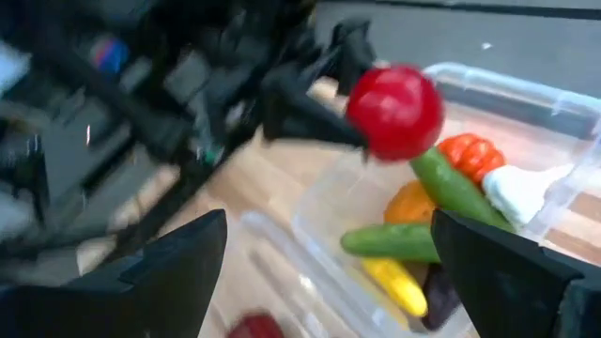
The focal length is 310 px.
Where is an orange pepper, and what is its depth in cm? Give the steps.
Position in the image: (470, 151)
Endpoints: (456, 168), (488, 140)
Apparent size = √((488 − 456)² + (168 − 140)²) = 43 px
Physical size ≈ 4.9 cm
Depth = focal length × physical size / apparent size = 310 × 4.9 / 43 = 35.3 cm
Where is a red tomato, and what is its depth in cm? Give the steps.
Position in the image: (395, 109)
Endpoints: (370, 69), (423, 151)
Apparent size = √((423 − 370)² + (151 − 69)²) = 98 px
Physical size ≈ 6.4 cm
Depth = focal length × physical size / apparent size = 310 × 6.4 / 98 = 20.2 cm
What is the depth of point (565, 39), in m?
1.47
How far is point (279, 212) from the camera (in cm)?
52.9
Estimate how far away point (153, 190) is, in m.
0.74
